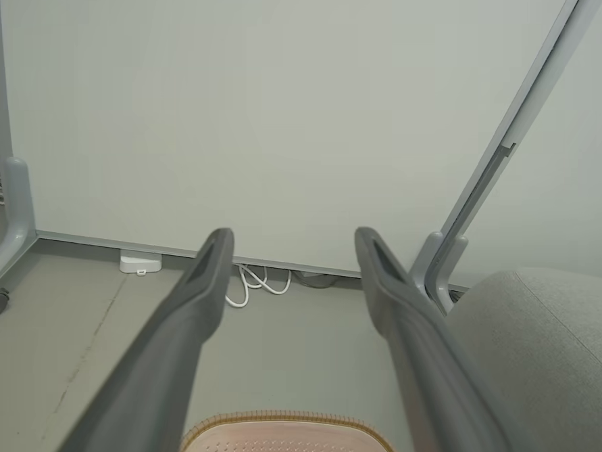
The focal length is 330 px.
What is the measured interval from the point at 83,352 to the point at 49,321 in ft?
0.334

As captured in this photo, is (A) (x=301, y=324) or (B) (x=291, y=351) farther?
(A) (x=301, y=324)

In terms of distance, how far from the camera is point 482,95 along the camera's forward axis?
2.170 feet

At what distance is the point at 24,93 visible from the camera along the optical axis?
0.557m

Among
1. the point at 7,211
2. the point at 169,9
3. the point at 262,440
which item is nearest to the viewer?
the point at 262,440

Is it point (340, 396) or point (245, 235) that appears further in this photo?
point (245, 235)

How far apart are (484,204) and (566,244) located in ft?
1.135

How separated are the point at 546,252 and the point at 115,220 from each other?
114.8 centimetres

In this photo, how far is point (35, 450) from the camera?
45.1cm

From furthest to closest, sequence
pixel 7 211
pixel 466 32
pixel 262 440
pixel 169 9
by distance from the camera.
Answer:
pixel 7 211
pixel 466 32
pixel 169 9
pixel 262 440

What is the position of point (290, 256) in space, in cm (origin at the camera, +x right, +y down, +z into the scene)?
(-2.3, 7.7, 82.7)

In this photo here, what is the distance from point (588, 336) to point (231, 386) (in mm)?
570

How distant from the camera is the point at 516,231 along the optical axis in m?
0.879

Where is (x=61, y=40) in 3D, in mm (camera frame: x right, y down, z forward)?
(-397, -307, 522)

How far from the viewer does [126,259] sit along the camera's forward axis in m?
0.769

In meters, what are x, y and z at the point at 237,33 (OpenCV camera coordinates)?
(-0.108, -0.330, 0.550)

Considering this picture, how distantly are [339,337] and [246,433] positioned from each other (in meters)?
0.384

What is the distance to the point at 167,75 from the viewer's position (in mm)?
572

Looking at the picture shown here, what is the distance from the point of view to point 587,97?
0.684m

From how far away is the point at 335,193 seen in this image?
746mm

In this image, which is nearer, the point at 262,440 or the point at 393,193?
the point at 262,440

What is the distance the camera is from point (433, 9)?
22.20 inches

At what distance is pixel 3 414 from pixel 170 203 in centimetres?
43.3
